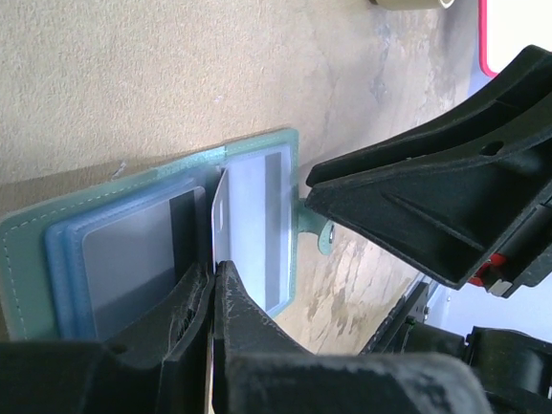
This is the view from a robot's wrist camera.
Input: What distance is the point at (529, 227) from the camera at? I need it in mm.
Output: Somewhere near 184 millimeters.
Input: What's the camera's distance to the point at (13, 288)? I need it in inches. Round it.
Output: About 4 inches.
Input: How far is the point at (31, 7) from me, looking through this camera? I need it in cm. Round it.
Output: Close to 10 centimeters.
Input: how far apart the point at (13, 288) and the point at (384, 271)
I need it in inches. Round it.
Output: 14 inches or so.
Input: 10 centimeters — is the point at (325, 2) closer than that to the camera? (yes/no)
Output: No
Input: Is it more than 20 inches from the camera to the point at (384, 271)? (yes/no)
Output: No
